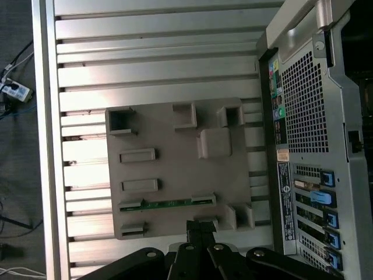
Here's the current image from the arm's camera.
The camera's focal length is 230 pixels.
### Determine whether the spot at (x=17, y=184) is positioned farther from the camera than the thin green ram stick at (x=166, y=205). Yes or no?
Yes

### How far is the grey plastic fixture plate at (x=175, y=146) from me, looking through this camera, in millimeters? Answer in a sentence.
The grey plastic fixture plate at (x=175, y=146) sits 362 millimeters from the camera.

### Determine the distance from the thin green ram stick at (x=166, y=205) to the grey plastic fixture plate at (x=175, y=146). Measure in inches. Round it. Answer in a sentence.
As the crow flies, the thin green ram stick at (x=166, y=205) to the grey plastic fixture plate at (x=175, y=146) is 4 inches.

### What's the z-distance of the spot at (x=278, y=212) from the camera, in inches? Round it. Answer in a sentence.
From the viewpoint of this photo, the spot at (x=278, y=212) is 14 inches away.

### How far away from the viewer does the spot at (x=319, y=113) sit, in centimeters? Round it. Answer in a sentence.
The z-distance from the camera to the spot at (x=319, y=113) is 24 centimeters.

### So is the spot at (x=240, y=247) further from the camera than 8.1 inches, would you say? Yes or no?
Yes

